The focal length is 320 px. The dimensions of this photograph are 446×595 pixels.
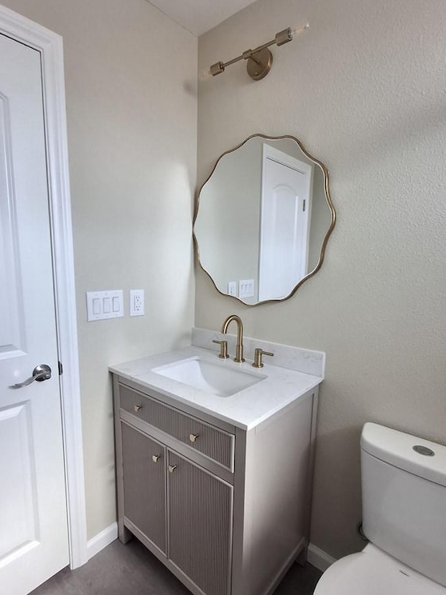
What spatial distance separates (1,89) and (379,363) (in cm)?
162

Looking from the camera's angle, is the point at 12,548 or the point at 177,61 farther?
the point at 177,61

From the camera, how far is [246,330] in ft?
5.29

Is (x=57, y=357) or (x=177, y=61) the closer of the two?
(x=57, y=357)

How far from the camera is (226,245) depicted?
5.54 feet

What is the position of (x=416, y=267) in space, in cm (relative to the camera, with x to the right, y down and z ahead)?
(66, -10, 113)

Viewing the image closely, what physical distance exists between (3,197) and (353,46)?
136 cm

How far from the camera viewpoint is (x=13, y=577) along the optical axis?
1.21 m

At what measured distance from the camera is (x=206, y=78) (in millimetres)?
1548

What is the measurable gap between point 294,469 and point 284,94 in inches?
61.4

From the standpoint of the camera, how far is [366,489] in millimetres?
1111

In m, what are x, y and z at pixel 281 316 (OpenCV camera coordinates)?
(0.27, 0.09, 1.48)

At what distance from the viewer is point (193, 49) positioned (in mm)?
1694

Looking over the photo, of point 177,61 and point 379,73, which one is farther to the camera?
point 177,61

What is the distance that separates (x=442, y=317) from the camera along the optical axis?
1.08 metres

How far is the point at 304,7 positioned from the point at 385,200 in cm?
86

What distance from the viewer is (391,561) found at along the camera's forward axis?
103 centimetres

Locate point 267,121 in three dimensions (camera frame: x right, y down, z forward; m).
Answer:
(0.20, -0.78, 1.48)

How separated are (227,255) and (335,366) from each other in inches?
29.6

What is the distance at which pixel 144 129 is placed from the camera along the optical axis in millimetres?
1505

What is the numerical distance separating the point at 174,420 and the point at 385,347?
2.73 feet
